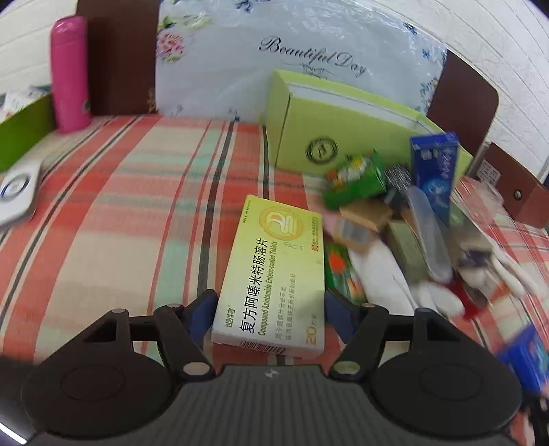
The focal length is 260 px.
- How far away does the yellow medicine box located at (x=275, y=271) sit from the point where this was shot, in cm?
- 14.2 centimeters
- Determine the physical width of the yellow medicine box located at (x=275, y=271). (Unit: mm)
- 57 millimeters
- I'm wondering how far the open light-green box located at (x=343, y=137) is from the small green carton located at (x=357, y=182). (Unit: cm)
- 6.2 centimeters
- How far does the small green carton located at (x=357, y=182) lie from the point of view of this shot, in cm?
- 22.2 centimeters
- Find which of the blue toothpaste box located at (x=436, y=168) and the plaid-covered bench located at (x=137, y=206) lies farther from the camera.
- the blue toothpaste box
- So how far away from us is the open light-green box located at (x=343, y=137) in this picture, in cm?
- 25.1 centimeters
